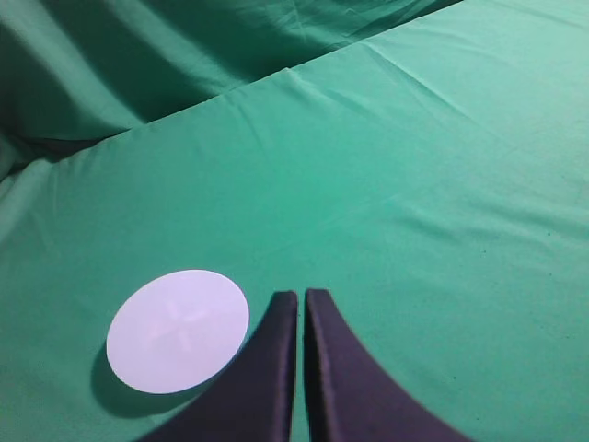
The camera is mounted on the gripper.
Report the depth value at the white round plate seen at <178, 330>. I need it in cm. 38.2 cm
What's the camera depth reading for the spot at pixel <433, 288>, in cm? 35.9 cm
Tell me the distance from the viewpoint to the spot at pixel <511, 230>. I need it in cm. 38.1 cm
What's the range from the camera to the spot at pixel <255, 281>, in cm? 41.0 cm
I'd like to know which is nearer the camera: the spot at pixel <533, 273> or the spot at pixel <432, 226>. the spot at pixel <533, 273>
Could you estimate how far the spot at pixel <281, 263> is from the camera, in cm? 41.7 cm
